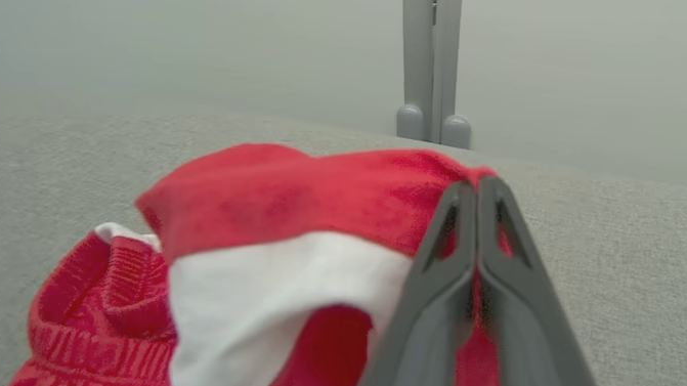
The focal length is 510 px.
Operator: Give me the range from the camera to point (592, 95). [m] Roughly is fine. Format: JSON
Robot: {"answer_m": 0.57}
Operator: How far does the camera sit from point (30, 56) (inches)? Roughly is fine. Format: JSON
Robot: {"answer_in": 38}
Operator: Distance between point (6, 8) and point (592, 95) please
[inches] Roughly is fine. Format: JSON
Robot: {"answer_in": 37}
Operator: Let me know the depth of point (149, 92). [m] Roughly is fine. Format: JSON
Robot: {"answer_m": 0.89}
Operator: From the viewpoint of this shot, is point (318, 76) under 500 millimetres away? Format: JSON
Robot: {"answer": false}
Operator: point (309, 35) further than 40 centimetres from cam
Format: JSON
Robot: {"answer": true}
